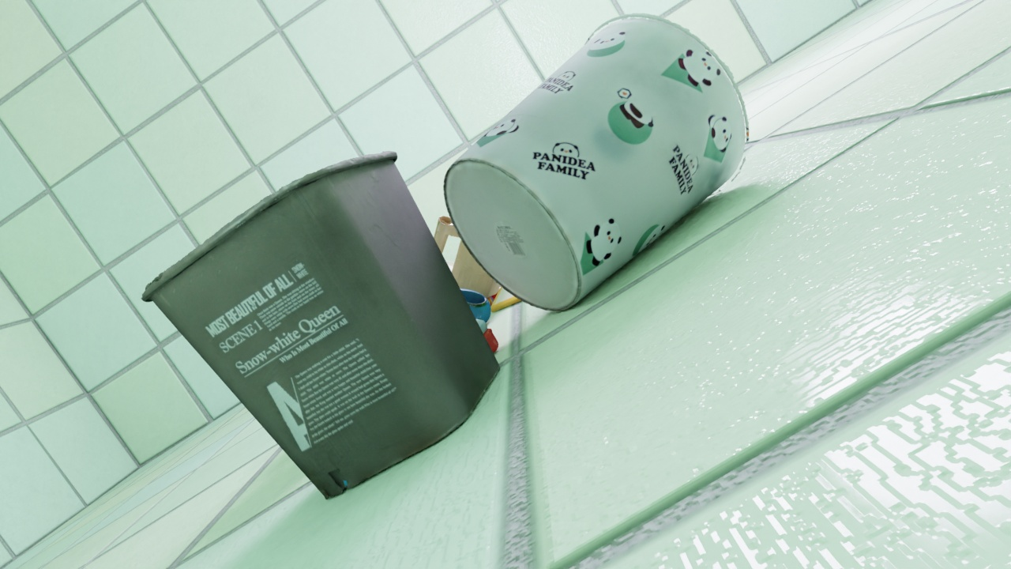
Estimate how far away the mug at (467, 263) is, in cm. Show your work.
Edges: (436, 225), (491, 301)
True size ≈ 13.8 cm
Apparent size = sqrt((491 - 436)^2 + (301 - 225)^2) = 94 px
Focal length ≈ 720 px
Depth = focal length * true size / apparent size = 720 * 13.8 / 94 = 105.7 cm
